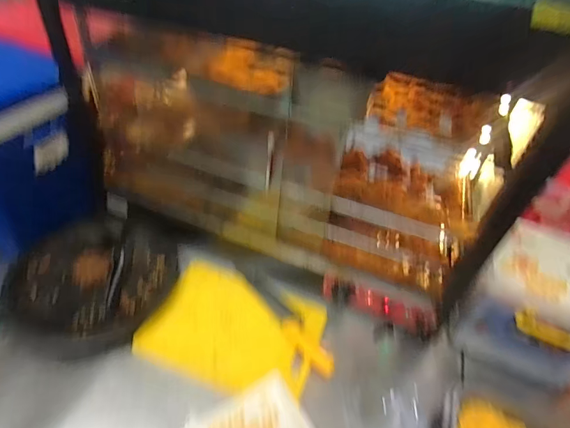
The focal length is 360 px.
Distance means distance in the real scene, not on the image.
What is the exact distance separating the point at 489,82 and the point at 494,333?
47.5 cm

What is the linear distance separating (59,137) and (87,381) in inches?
19.93

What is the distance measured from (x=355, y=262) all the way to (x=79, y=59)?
2.335 ft

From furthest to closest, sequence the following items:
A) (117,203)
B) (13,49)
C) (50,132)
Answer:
(13,49), (117,203), (50,132)

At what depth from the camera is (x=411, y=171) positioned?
0.78m

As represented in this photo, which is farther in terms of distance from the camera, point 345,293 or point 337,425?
point 345,293

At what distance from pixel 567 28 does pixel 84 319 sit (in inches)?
34.83

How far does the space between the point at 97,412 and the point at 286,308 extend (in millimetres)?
405

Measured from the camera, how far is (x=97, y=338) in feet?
2.31

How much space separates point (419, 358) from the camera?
822 mm

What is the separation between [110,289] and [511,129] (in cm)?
89.8

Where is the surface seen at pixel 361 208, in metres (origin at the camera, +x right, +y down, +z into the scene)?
(0.145, -0.010, 0.698)

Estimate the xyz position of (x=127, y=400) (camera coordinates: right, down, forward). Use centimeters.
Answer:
(-28.4, 33.6, 64.5)

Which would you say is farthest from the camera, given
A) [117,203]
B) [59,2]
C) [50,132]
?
[117,203]

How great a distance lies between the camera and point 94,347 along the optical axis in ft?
2.27

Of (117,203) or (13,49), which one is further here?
(13,49)

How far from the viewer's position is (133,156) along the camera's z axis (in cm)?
84.6

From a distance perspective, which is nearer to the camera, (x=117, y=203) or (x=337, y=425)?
(x=337, y=425)

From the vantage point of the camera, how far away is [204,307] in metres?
0.79

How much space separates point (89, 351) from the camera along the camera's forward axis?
0.69 metres

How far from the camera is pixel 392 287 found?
2.546 ft

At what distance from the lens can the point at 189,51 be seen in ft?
2.54

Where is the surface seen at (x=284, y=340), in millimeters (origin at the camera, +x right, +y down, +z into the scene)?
(-2, 261, 749)
